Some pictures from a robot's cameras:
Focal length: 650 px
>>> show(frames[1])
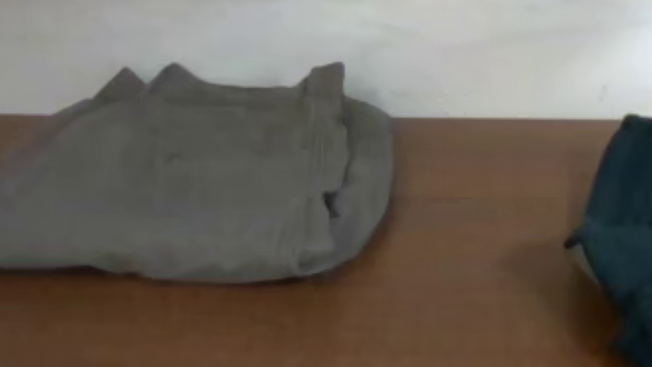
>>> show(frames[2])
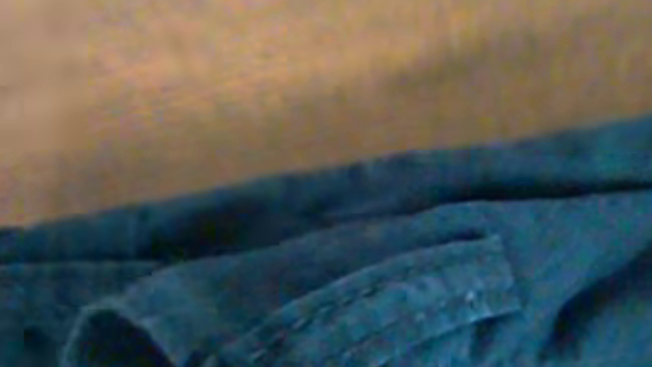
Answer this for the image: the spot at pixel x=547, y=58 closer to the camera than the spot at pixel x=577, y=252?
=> nope
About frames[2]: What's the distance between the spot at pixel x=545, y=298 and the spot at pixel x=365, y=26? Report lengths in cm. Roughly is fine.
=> 8 cm
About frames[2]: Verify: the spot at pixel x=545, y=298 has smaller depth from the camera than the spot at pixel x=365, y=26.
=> yep
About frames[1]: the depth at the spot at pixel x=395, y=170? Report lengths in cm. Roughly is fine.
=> 53 cm
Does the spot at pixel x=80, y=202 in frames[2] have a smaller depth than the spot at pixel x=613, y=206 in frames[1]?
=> yep
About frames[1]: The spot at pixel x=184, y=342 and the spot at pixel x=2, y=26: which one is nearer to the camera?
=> the spot at pixel x=184, y=342
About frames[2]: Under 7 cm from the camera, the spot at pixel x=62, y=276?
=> nope
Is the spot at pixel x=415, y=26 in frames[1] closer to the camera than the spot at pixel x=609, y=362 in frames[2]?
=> nope
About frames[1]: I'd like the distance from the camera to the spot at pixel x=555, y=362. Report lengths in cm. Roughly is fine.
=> 33 cm
